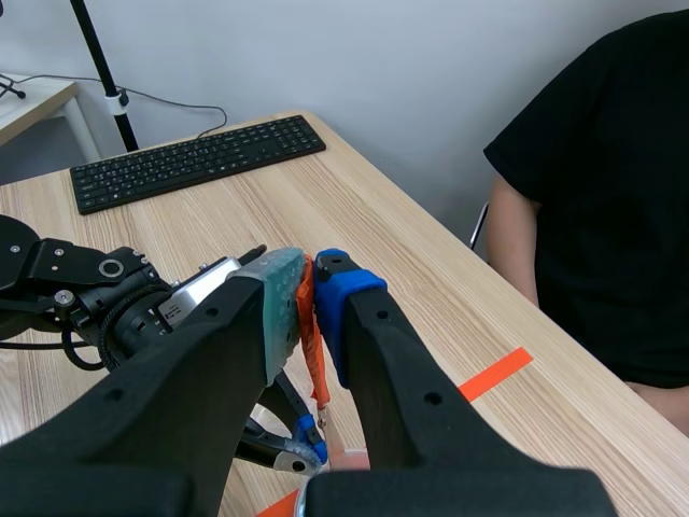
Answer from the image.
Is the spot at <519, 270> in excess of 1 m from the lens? no
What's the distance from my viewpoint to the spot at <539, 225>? ~0.703 m
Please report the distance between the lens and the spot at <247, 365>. ~0.095 m
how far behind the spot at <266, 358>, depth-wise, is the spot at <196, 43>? ~0.728 m
